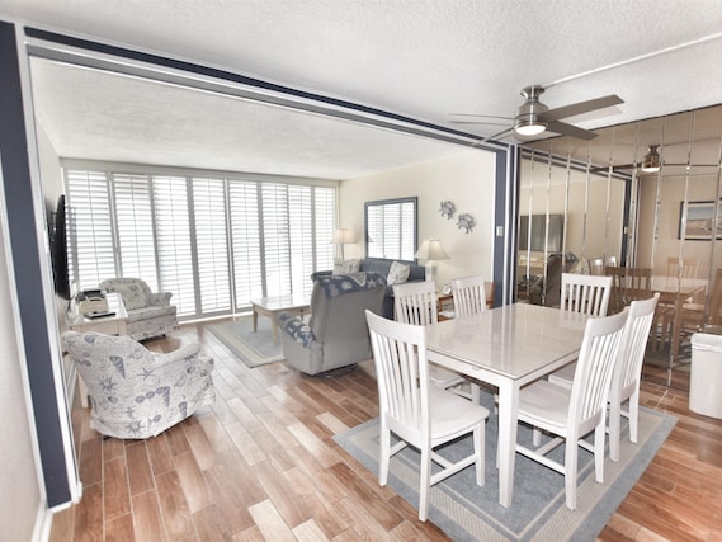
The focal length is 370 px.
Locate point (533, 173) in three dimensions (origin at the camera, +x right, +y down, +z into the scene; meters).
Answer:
(2.06, -1.17, 4.27)

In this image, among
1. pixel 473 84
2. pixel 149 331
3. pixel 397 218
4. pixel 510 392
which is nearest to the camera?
pixel 510 392

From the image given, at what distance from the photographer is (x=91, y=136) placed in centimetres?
396

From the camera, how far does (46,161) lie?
3.52 metres

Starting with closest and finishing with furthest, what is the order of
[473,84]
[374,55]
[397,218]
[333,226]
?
[374,55]
[473,84]
[397,218]
[333,226]

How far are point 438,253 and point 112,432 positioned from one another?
3.87 m

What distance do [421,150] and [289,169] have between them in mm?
2412

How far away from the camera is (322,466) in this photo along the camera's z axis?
2.28 meters

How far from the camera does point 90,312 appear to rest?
3.47 m

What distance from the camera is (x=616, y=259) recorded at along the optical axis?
3600 millimetres

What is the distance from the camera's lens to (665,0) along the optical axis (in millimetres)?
1606

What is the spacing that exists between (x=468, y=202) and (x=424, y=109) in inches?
80.0

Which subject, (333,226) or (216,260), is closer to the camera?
(216,260)

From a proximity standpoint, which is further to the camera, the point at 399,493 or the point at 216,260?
the point at 216,260

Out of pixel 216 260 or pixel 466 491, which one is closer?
pixel 466 491

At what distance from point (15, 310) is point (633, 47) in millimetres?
3561

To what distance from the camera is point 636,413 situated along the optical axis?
2383 millimetres

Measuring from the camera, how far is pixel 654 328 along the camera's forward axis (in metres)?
3.43

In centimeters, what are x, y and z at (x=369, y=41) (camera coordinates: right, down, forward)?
(5, -128, 203)

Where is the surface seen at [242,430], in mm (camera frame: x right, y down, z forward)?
(-857, 1170, 2727)

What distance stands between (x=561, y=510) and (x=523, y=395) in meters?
0.58

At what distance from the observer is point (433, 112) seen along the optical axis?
326 centimetres

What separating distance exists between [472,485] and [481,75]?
2583mm
